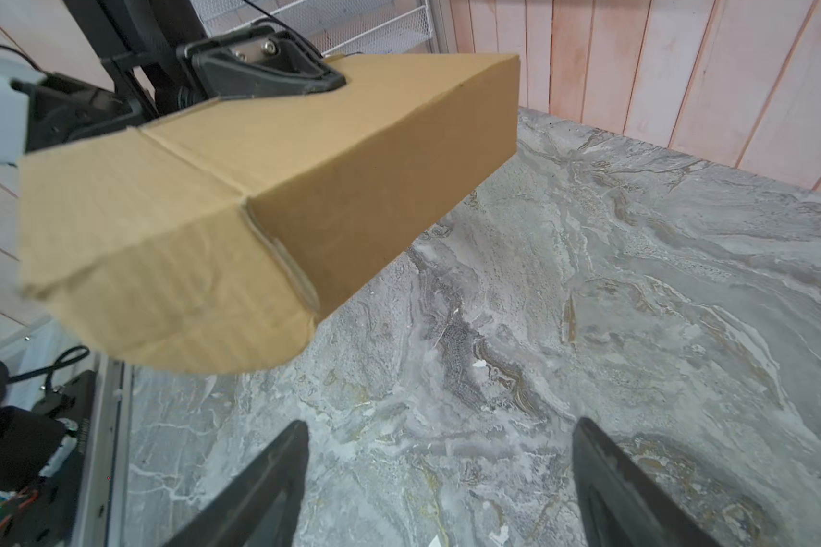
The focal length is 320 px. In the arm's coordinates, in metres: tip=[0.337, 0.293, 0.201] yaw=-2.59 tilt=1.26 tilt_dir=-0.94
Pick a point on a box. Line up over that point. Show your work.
Box: pixel (209, 225)
Spot straight below the gripper: (500, 529)
Gap right in the picture ≈ -0.044 m
Gap up in the picture ≈ 0.033 m
Picture right, in the arm's axes = (cos(yaw), sin(yaw)) = (cos(-2.59), sin(-2.59)) = (-0.852, -0.524)
Picture up, in the arm's axes = (-sin(yaw), cos(yaw)) = (0.524, -0.852)
Move = gap right × picture right + gap up × picture up = -0.044 × (-0.852, -0.524) + 0.033 × (0.524, -0.852) = (0.055, -0.005) m
New position = tip + move = (0.337, 0.293) + (0.055, -0.005) = (0.392, 0.288) m
Distance to move = √(0.055² + (-0.005)²) = 0.055 m
Lined up before moving (within 0.02 m)? 0.055 ≥ 0.02, so no
